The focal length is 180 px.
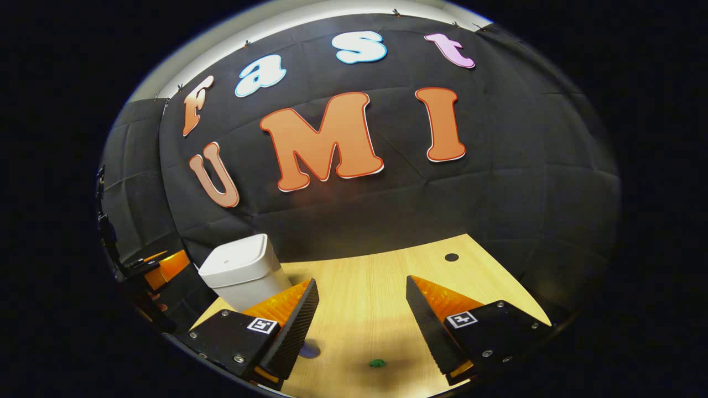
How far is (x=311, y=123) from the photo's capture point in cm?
42.0

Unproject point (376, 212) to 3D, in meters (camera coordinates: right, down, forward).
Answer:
(0.067, 0.030, 0.522)

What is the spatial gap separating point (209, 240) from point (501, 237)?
126.6 cm

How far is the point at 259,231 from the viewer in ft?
1.865

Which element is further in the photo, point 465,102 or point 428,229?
point 428,229

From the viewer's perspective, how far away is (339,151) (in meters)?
0.450

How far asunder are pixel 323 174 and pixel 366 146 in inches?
5.79

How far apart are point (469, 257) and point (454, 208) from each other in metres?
0.188

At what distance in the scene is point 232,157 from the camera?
1.500 ft

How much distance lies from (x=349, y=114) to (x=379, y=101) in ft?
0.295

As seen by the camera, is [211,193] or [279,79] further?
[211,193]

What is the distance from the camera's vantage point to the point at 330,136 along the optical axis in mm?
433

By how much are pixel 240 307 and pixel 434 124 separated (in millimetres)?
726

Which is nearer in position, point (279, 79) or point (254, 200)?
point (279, 79)

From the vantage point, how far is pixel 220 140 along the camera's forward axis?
17.01 inches

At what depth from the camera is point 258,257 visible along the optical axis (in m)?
0.298

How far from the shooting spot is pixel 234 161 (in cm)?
46.3

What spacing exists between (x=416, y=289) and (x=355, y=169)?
1.308 ft

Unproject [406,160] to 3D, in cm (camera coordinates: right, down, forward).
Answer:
(14.3, -13.5, 45.5)

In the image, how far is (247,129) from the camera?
42.3 cm

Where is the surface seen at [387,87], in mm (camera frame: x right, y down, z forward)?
(89, -355, 374)
